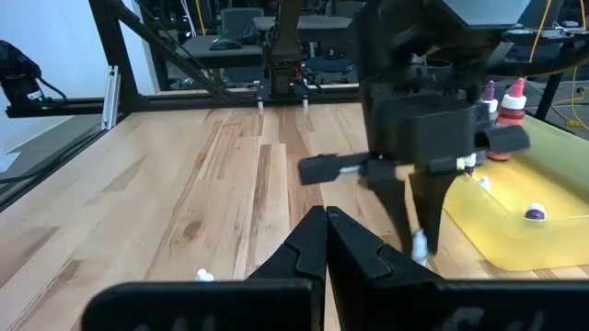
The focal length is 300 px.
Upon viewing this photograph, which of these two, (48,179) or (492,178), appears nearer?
(492,178)

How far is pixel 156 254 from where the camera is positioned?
309 millimetres

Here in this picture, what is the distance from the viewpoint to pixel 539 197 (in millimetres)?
369

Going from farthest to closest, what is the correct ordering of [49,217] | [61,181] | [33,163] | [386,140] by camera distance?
[33,163] → [61,181] → [49,217] → [386,140]

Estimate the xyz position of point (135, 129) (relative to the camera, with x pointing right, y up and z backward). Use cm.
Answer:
(-34.7, 8.1, -63.1)

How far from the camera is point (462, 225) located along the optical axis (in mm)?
322

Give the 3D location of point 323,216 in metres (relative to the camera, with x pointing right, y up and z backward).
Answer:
(0.008, -0.016, -0.094)

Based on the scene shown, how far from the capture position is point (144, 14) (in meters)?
0.708

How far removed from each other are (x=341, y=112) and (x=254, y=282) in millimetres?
673

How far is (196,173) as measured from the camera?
45.9 cm

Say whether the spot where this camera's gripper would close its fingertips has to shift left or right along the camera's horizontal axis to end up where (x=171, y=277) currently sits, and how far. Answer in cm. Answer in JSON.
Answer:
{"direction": "left", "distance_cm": 13.1}

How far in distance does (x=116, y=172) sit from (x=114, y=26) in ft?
1.316

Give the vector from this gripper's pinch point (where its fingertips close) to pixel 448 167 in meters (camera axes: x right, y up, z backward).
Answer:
(0.103, 0.018, -0.115)

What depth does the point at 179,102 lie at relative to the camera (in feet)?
2.448

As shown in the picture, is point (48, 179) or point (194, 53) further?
point (194, 53)

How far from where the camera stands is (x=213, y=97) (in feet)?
2.473

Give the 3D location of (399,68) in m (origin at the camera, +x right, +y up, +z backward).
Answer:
(0.078, 0.076, -0.227)

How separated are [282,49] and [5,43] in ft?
2.181

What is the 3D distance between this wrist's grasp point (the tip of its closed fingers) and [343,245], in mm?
34

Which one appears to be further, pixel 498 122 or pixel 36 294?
pixel 498 122

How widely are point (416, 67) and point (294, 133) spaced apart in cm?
36.9

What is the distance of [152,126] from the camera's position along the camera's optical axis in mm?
645

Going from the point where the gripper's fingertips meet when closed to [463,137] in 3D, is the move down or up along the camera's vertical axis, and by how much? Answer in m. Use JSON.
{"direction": "up", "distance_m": 0.037}

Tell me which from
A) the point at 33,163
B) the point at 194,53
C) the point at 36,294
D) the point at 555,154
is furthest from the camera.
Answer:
the point at 194,53

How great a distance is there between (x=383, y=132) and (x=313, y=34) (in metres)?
1.108

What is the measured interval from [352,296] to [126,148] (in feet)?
1.911

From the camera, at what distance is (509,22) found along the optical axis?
0.170m
